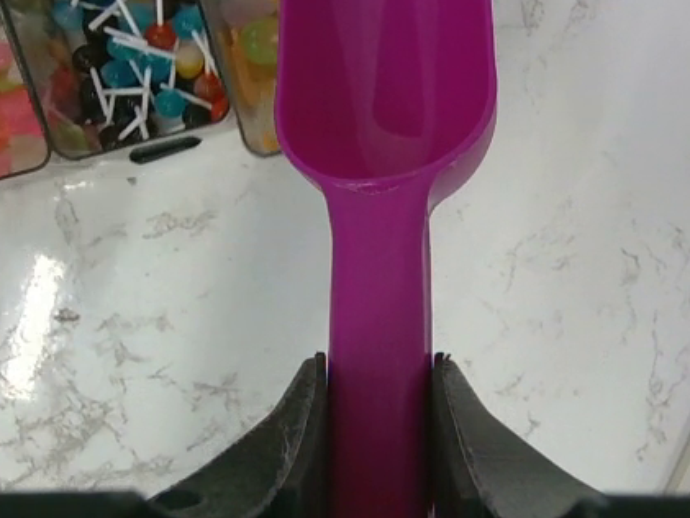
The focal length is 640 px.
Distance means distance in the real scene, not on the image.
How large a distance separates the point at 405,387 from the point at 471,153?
0.197 ft

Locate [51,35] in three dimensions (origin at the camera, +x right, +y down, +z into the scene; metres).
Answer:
(-0.139, -0.106, 0.317)

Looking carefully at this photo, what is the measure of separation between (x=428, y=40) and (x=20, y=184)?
25.4cm

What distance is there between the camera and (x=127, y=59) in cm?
31.8

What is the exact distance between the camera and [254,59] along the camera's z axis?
0.32m

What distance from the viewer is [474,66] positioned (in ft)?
0.54

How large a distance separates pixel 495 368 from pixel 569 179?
0.11m

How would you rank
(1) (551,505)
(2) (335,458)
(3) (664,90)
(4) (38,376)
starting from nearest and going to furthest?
(1) (551,505), (2) (335,458), (3) (664,90), (4) (38,376)

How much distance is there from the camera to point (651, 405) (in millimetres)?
363

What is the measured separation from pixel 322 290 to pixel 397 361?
0.732ft

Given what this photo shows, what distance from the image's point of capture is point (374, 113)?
178 mm

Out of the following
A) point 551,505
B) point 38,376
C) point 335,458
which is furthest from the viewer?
point 38,376

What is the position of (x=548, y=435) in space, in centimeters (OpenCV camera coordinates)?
(12.0, 10.4, 36.6)

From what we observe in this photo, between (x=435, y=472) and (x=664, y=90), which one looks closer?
(x=435, y=472)

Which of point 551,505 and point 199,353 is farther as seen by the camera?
point 199,353

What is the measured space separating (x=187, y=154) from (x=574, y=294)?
0.22 metres

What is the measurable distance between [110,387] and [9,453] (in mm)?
70

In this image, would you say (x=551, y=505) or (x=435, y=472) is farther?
(x=435, y=472)

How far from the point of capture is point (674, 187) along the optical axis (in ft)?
1.13

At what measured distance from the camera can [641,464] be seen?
0.37 m

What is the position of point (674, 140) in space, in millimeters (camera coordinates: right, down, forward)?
(181, -65, 341)

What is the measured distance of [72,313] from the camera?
355 mm

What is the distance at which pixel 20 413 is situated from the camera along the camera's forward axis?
0.36 metres
